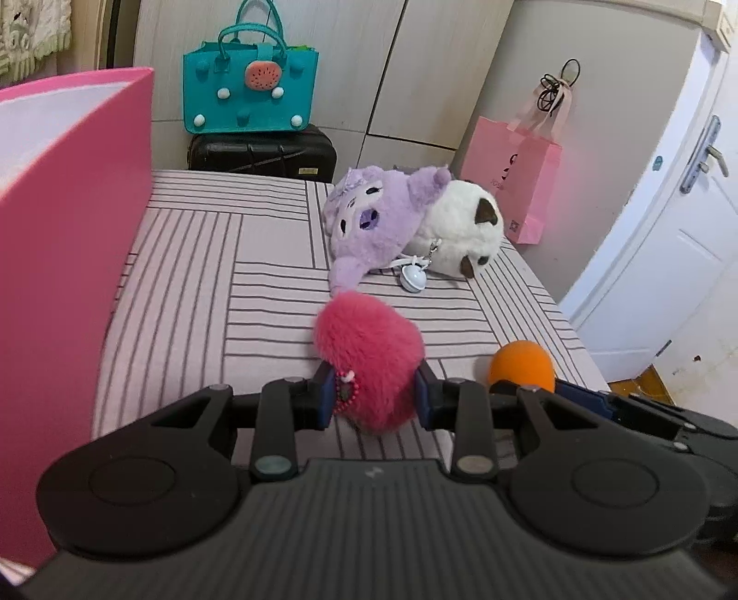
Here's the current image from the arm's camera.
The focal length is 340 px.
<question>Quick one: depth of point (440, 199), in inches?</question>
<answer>9.3 in</answer>
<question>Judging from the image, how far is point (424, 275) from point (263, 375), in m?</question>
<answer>0.134 m</answer>
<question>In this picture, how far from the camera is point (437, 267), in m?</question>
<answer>0.251 m</answer>
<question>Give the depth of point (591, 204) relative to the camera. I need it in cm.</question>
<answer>63.7 cm</answer>
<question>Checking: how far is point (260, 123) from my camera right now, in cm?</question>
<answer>69.8 cm</answer>
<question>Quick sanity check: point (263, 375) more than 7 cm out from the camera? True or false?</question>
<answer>True</answer>
